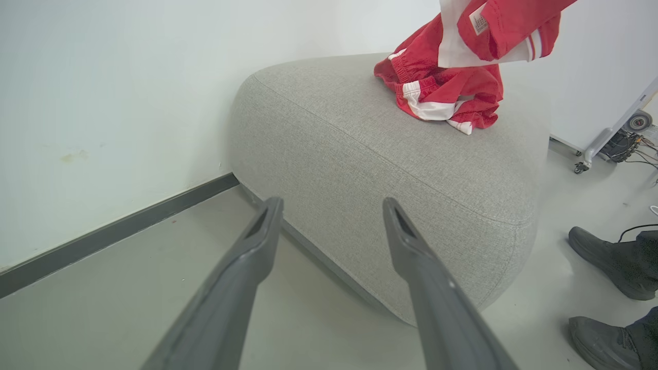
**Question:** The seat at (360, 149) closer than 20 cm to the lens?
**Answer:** No.

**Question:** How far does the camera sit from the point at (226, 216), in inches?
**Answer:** 24.2 in or so.

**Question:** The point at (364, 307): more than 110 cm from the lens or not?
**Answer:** No.

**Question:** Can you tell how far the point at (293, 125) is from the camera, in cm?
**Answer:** Estimated at 40.3 cm.

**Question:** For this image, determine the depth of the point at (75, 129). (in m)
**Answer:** Approximately 0.351 m.

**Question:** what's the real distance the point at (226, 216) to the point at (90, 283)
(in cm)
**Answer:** Around 28.1 cm.

